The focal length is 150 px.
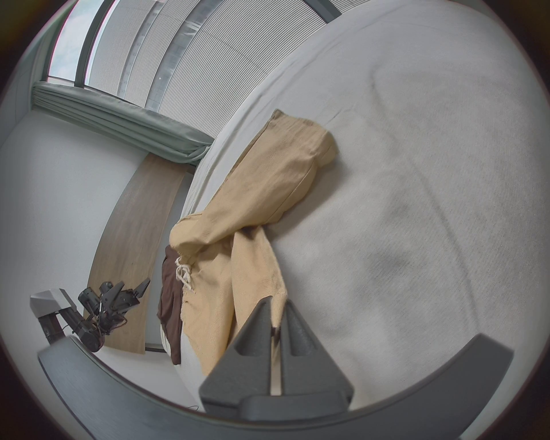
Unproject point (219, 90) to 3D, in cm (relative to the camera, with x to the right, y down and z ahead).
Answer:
(-40.8, -95.2, 83.0)

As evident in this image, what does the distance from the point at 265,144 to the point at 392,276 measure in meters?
0.231

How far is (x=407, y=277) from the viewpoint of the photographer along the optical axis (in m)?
0.067

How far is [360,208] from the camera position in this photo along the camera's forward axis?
104mm

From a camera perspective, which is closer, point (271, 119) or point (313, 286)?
point (313, 286)

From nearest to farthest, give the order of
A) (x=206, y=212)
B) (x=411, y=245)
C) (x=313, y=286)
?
(x=411, y=245) → (x=313, y=286) → (x=206, y=212)

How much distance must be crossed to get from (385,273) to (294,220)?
9.8 cm

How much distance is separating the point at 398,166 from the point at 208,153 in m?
1.225

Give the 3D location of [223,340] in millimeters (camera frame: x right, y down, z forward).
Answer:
(-66, 152, 151)

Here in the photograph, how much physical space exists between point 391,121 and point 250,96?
962 mm

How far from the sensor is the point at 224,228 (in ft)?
0.587

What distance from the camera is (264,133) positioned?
27.1cm

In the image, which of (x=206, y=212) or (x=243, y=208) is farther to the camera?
(x=206, y=212)

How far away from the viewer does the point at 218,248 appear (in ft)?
0.720

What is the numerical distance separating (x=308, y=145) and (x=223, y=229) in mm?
137

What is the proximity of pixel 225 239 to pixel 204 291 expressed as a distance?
0.485 feet

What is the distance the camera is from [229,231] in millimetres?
175

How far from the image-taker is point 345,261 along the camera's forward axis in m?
0.101

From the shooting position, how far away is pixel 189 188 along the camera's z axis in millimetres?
1157

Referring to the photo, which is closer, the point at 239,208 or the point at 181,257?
the point at 239,208

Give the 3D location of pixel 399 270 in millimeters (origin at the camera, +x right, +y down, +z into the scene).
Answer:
(76, 30, 72)

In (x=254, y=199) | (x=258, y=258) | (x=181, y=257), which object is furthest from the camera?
(x=181, y=257)

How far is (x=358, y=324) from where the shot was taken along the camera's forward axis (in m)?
0.078
